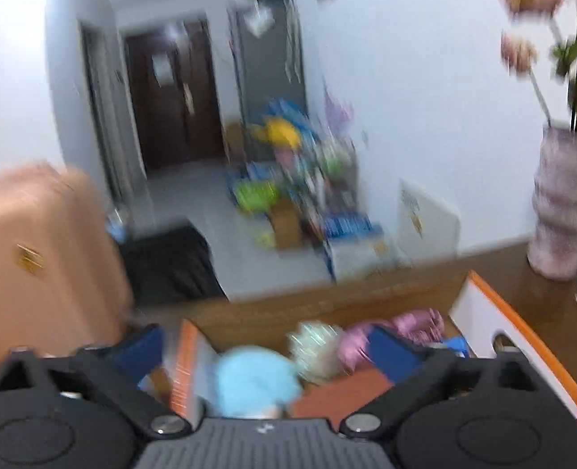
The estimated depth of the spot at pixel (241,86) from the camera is 259.5 centimeters.
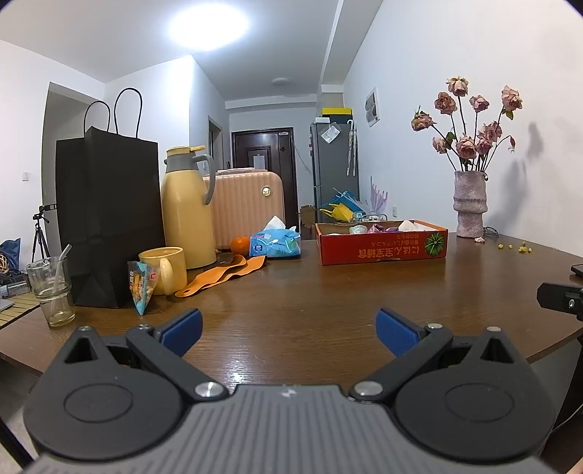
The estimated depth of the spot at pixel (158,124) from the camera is 274.0 centimeters.
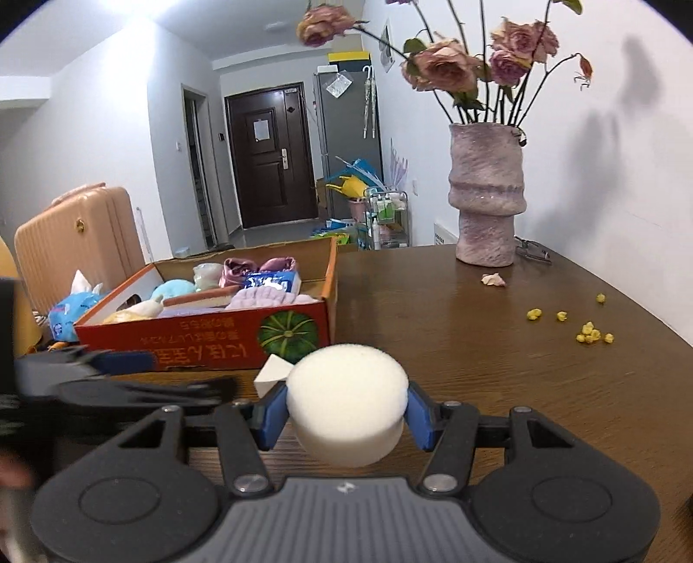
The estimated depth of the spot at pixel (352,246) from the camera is 236.1 centimeters.
